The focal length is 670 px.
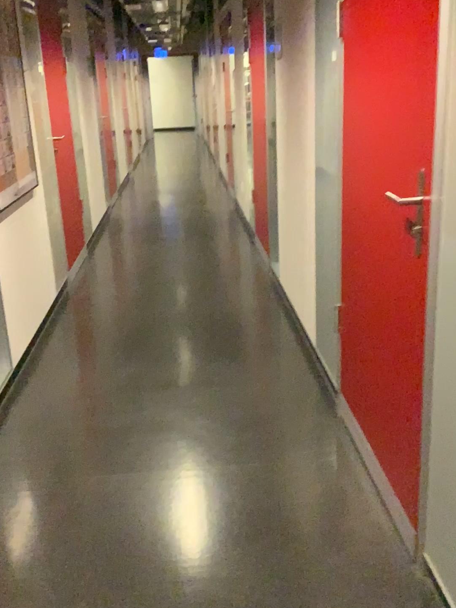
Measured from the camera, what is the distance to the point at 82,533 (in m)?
2.20

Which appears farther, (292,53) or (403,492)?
(292,53)

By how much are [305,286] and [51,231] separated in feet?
5.89

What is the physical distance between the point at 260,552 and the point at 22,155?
2.64 m

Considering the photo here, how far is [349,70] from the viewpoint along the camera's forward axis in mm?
2312

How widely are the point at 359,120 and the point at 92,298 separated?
9.41ft

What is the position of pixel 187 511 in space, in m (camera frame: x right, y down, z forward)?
(-0.14, 0.70, 2.29)

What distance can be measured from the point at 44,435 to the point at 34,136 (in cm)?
204

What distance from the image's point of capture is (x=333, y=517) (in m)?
2.22

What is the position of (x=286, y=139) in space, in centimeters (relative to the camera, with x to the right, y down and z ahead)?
(35, -99, 403)

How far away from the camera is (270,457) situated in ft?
8.54

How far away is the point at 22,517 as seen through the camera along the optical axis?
90.1 inches

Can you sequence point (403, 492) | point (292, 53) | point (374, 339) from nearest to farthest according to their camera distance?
point (403, 492), point (374, 339), point (292, 53)

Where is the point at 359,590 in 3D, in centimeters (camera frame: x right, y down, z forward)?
(36, 80, 190)

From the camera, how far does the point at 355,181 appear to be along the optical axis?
234cm

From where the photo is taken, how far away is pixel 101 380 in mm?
3331

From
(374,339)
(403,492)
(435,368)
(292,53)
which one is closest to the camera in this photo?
(435,368)

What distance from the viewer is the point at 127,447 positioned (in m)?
2.70

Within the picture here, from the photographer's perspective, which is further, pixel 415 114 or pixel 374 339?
pixel 374 339

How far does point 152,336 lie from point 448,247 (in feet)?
8.38

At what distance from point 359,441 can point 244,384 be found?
2.80 feet

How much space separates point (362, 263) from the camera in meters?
2.36
